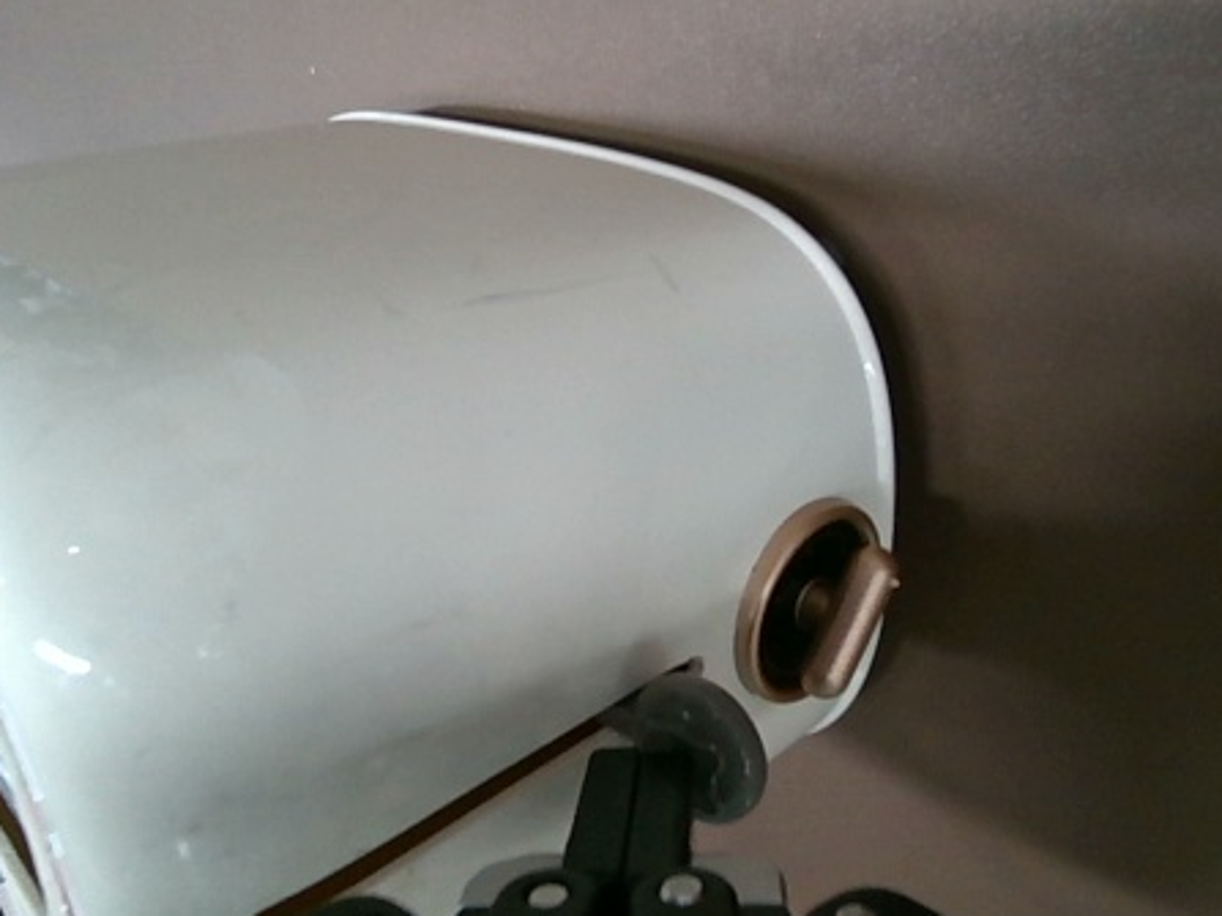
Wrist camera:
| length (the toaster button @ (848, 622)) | 1.5 inches |
